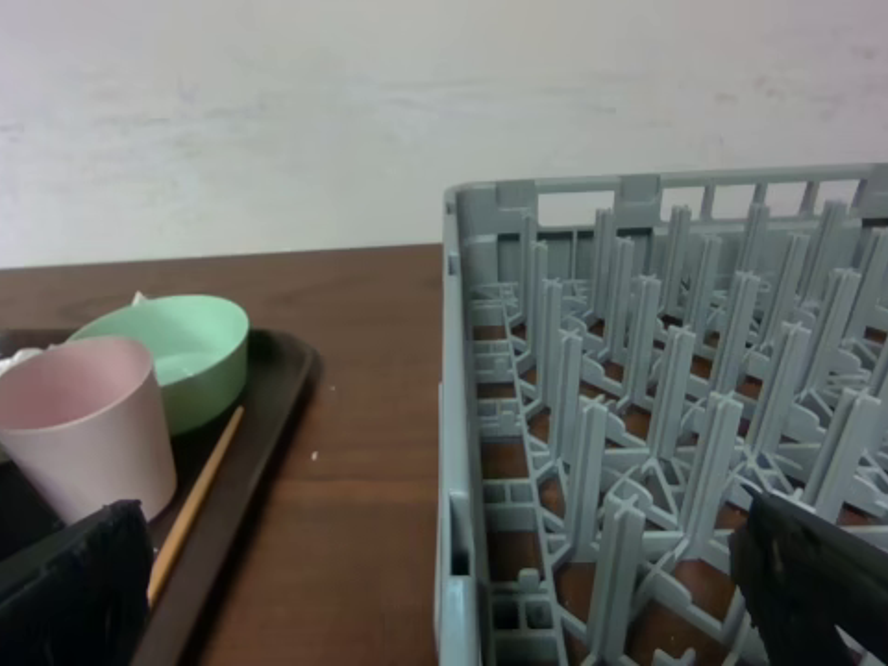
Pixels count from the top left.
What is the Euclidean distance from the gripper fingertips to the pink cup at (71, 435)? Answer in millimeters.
approximately 222 millimeters
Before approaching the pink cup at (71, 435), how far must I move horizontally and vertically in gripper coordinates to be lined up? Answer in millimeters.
155 millimeters to the left, 75 millimeters down
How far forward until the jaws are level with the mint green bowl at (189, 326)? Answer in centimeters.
approximately 32.3 centimeters
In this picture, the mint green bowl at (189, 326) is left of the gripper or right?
left
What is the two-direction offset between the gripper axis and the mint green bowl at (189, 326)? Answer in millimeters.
179 millimeters to the left, 107 millimeters down
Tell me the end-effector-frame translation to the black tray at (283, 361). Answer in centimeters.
11.0 centimeters to the left, 12.9 centimeters down, 31.1 centimeters forward
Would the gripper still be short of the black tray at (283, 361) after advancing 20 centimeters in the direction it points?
yes
